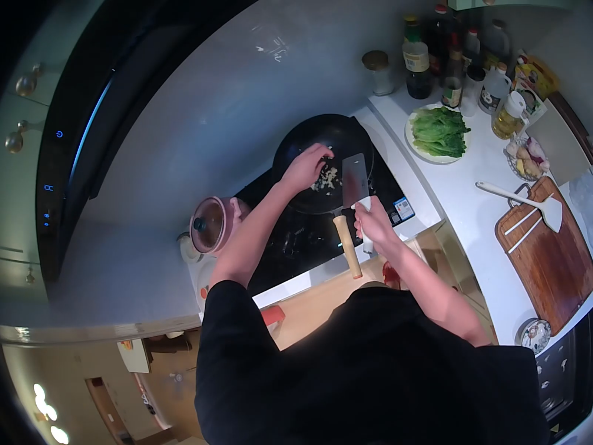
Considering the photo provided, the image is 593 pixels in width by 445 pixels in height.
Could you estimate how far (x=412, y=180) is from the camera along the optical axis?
0.66 m

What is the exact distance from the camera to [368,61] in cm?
54.3

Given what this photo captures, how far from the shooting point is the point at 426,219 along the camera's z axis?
2.045 feet

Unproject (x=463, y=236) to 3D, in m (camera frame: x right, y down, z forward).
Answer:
(0.454, 0.034, 0.506)

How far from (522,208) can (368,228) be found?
47.6 cm

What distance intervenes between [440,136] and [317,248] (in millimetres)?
533

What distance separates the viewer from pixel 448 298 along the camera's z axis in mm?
313

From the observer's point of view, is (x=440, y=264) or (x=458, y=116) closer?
(x=458, y=116)

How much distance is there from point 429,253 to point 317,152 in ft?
3.65

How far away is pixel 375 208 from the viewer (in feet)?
1.50

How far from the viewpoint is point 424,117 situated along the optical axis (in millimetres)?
534

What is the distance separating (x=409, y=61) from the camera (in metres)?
0.46

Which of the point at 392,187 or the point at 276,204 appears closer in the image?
the point at 276,204

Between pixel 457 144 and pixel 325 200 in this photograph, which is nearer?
pixel 457 144

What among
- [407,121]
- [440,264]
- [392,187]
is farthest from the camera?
[440,264]

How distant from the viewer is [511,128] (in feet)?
1.32

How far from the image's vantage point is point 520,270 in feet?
1.24

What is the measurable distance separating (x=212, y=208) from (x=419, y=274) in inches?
24.78

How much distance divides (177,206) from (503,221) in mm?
1194

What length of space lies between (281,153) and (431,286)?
0.58 meters

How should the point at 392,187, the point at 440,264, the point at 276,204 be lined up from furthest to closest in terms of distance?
the point at 440,264 → the point at 392,187 → the point at 276,204

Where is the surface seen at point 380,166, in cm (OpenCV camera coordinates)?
(27.9, -19.1, 71.8)

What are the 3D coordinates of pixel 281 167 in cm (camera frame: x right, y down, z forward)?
(-4.9, -17.5, 71.6)
